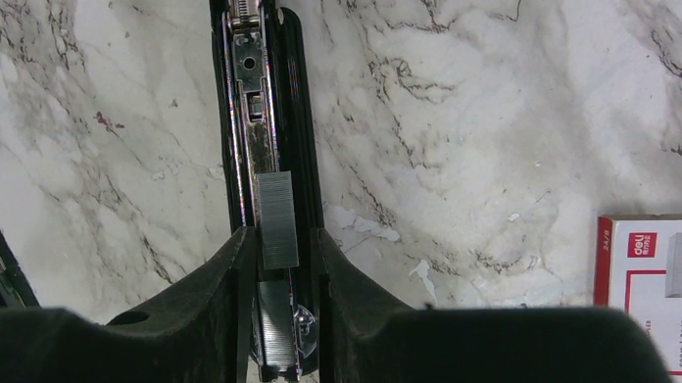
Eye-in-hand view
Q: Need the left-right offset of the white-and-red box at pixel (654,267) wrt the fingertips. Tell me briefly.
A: Maybe 14.2 cm right.
